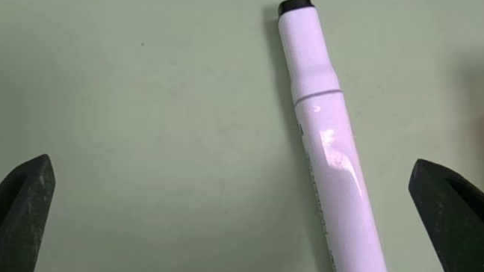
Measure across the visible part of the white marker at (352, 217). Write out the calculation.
Physical size ≈ 1.6 cm
Edges: (324, 225), (372, 213)
Size in pixels = √((372 - 324)² + (225 - 213)²) = 49 px
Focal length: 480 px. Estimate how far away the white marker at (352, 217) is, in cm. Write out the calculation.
Depth = focal length · physical size / size in pixels = 480 · 1.6 / 49 = 15.7 cm
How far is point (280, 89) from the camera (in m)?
0.179
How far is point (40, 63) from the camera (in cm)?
18.1
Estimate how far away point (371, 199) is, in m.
0.173
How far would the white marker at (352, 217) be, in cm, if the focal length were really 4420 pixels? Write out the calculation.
Depth = focal length · physical size / size in pixels = 4420 · 1.6 / 49 = 144.3 cm
